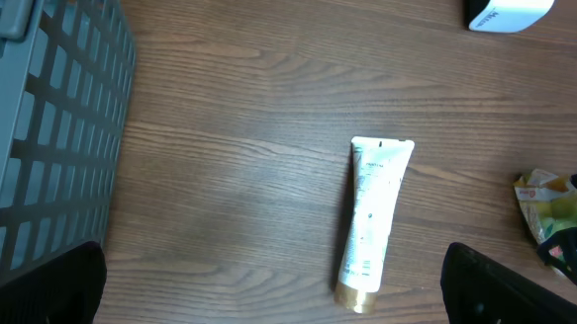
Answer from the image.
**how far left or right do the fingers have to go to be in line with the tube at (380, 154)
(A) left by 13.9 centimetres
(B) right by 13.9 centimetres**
(B)

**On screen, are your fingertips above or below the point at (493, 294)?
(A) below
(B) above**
(B)

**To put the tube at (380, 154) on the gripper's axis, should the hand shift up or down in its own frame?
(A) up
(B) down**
(B)

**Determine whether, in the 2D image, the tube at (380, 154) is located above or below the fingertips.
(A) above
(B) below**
(A)

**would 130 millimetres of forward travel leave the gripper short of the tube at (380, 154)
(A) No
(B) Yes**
(B)

